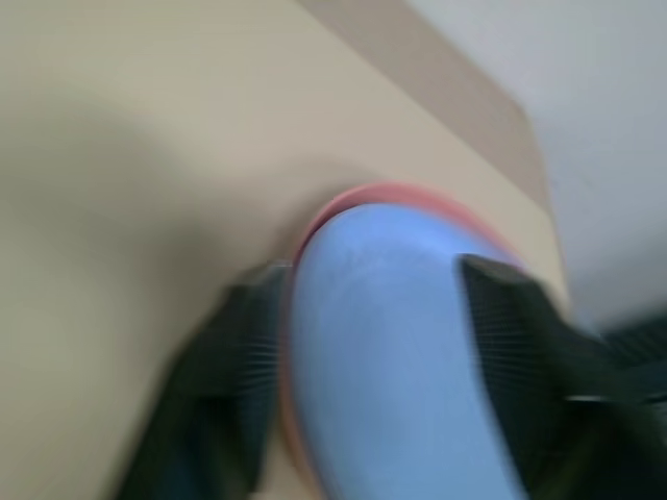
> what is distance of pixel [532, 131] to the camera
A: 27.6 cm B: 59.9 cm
B
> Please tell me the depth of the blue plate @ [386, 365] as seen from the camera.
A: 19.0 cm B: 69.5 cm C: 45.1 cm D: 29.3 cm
A
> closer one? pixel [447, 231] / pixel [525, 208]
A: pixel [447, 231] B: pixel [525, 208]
A
